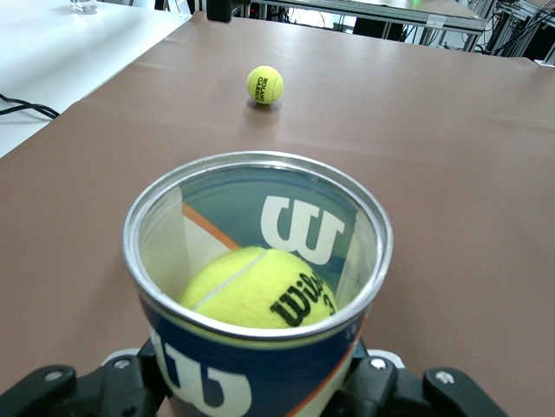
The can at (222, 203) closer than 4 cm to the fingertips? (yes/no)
no

